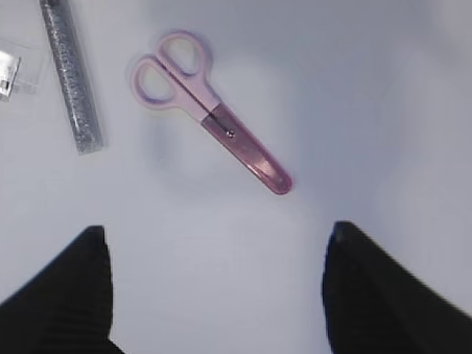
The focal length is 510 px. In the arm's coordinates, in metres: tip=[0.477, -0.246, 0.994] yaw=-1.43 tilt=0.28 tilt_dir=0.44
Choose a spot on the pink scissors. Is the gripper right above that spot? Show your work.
Pink scissors: at (209, 111)
Where the gripper would land: (236, 120)
Gap right in the image ≈ -0.016 m
Gap up in the image ≈ 0.006 m
Image right, in the arm's axes = (cos(yaw), sin(yaw)) = (cos(-1.43), sin(-1.43)) = (0.140, -0.990)
Image up, in the arm's axes = (-sin(yaw), cos(yaw)) = (0.990, 0.140)
Move = gap right × image right + gap up × image up = -0.016 × (0.140, -0.990) + 0.006 × (0.990, 0.140) = (0.004, 0.017) m
New position = tip + move = (0.477, -0.246) + (0.004, 0.017) = (0.481, -0.229) m
Distance to move = √(0.004² + 0.017²) = 0.017 m
Lined up (within 0.02 m)? 0.017 < 0.02, so yes
